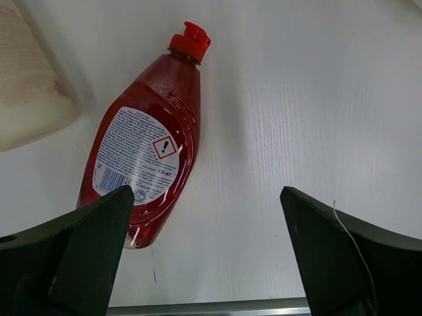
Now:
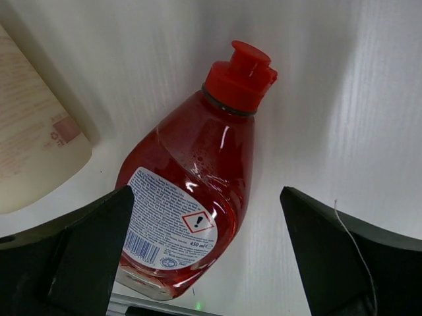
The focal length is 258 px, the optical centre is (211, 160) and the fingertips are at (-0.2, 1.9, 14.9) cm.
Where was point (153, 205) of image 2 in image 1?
[130, 136]
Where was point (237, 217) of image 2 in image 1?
[193, 143]
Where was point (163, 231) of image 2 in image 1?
[137, 160]
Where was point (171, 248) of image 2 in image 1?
[142, 178]
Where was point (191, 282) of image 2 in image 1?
[159, 221]
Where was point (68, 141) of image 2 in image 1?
[64, 95]
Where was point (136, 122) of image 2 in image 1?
[113, 93]
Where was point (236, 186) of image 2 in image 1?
[192, 112]
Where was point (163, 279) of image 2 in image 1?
[134, 218]
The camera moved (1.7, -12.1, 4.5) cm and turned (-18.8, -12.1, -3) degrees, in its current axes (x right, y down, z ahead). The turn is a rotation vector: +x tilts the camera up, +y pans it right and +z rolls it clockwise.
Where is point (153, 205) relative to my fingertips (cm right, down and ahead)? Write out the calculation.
Same point in image 1: (130, 136)
Lens distortion: small
Without the rotation = (130, 136) rotated by (18.8, 12.1, 3) degrees = (187, 44)
Parallax in y = 44 - 205 = -161 px
Pixels from centre = 44 - 160 = -116 px
Depth = (focal length * move down - pixels from centre * move ahead) / parallax = (258 * (-12.1) - (-116) * 4.5) / (-161) = (-3121.8 - (-522)) / (-161) = -2599.8 / (-161) = 16.1 cm
Right of the camera = (x - centre x) * depth / focal length = (153 - 211) * 16.1 / 258 = -3.6 cm
Down from the camera = (y - centre y) * depth / focal length = (205 - 160) * 16.1 / 258 = 2.8 cm
Offset = (right, down, depth) - fingertips = (-3.6, 2.8, 16.1) - (-0.2, 1.9, 14.9) = (-3.4, 0.9, 1.2) cm
Would closing now pinch that exact spot? maybe
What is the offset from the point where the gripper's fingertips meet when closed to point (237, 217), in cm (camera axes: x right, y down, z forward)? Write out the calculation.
Same point in image 1: (193, 143)
Lens distortion: small
Without the rotation = (193, 143) rotated by (18.8, 12.1, 3) degrees = (252, 52)
Parallax in y = 52 - 217 = -165 px
Pixels from centre = 52 - 160 = -108 px
Depth = (focal length * move down - pixels from centre * move ahead) / parallax = (258 * (-12.1) - (-108) * 4.5) / (-165) = (-3121.8 - (-486)) / (-165) = -2635.8 / (-165) = 16.0 cm
Right of the camera = (x - centre x) * depth / focal length = (237 - 211) * 16.0 / 258 = 1.6 cm
Down from the camera = (y - centre y) * depth / focal length = (217 - 160) * 16.0 / 258 = 3.5 cm
Offset = (right, down, depth) - fingertips = (1.6, 3.5, 16.0) - (-0.2, 1.9, 14.9) = (1.8, 1.6, 1.1) cm
Would closing now pinch that exact spot? maybe
